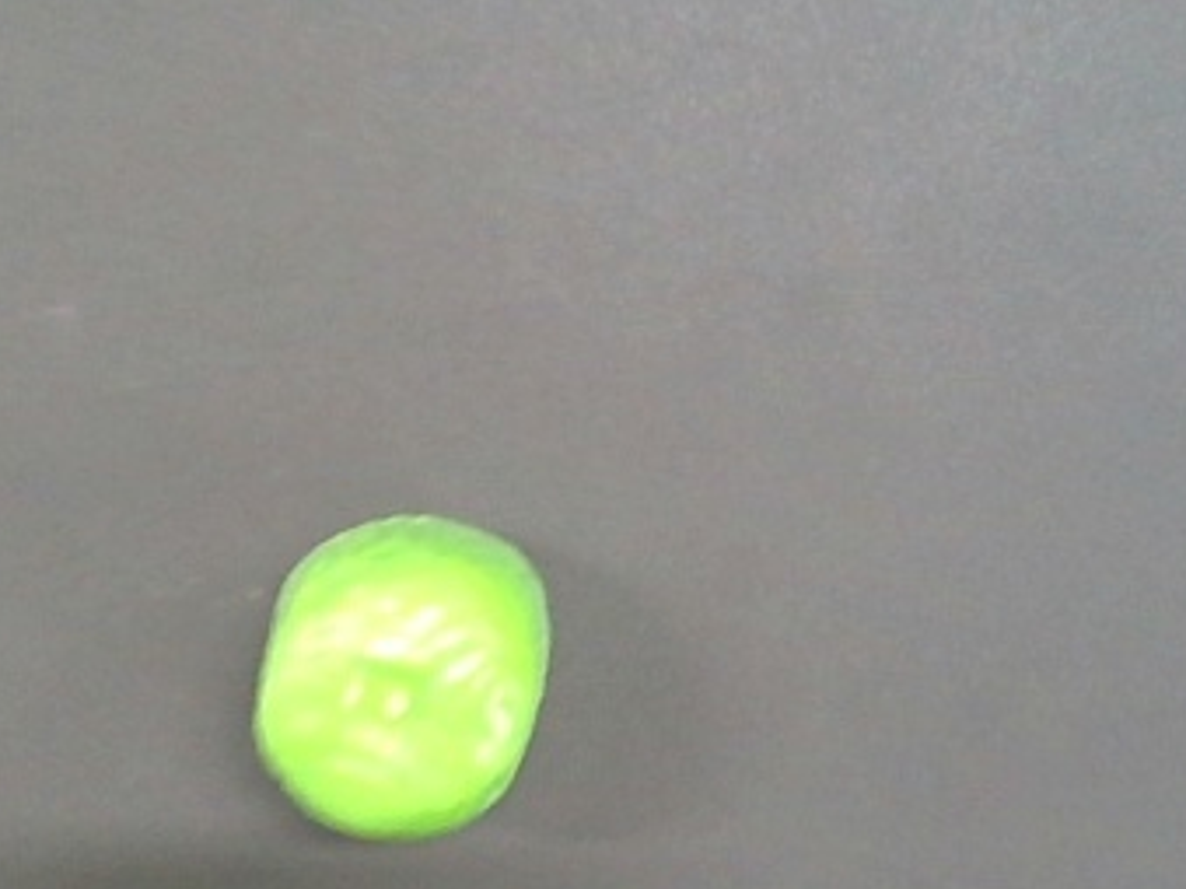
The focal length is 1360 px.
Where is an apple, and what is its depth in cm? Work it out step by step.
Position in the image: (407, 677)
Endpoints: (264, 644), (539, 712)
Size in pixels = √((539 - 264)² + (712 - 644)²) = 283 px
Physical size ≈ 6.2 cm
Depth = focal length × physical size / size in pixels = 1360 × 6.2 / 283 = 29.8 cm
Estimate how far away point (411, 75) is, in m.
0.334
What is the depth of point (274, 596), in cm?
35.2
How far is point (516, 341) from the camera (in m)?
0.343
